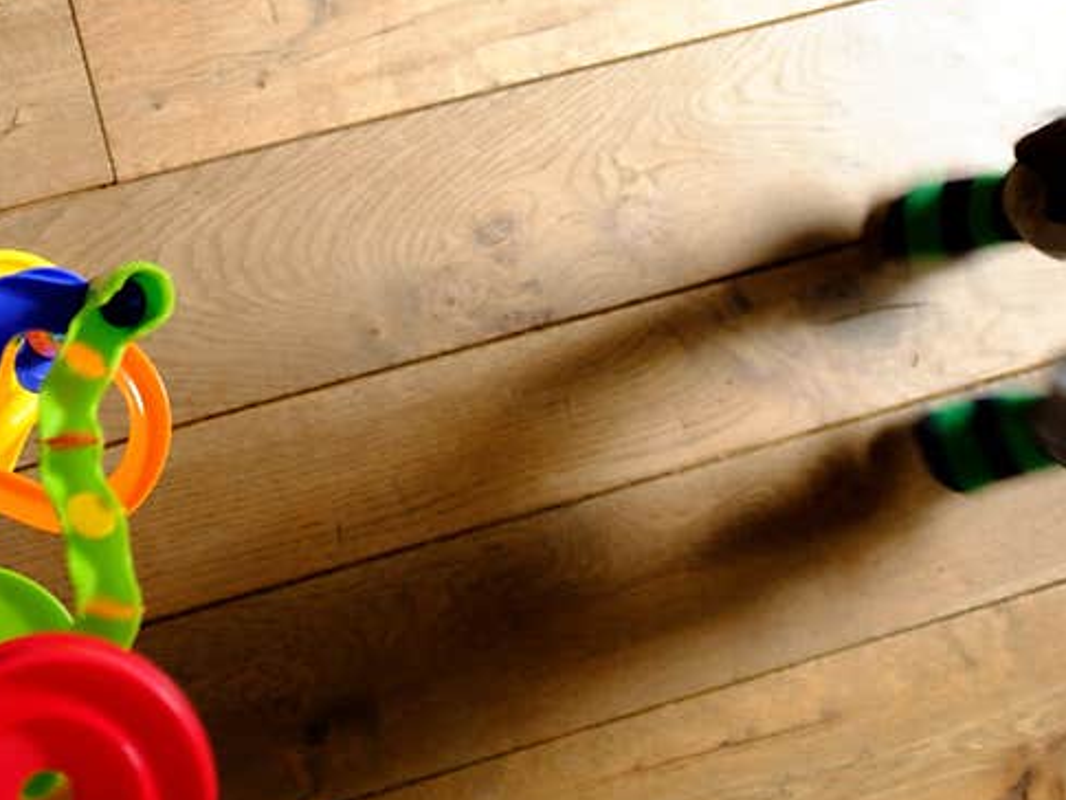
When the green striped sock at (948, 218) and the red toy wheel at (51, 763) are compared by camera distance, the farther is the green striped sock.
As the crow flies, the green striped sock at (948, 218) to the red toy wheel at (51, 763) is 2.5 feet.
